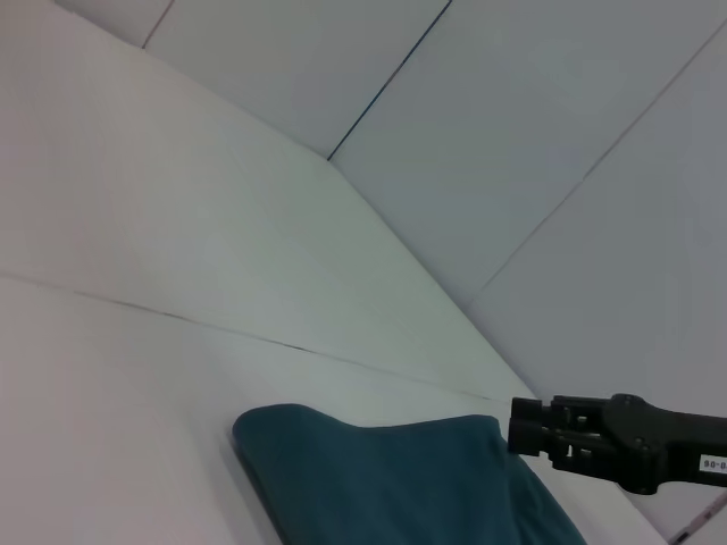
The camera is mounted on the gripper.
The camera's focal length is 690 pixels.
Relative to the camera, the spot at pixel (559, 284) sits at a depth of 92 cm.
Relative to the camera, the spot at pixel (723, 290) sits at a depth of 79 cm.
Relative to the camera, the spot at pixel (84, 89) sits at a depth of 64 cm.
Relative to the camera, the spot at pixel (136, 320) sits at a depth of 39 cm.
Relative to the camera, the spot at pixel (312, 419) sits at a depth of 41 cm.
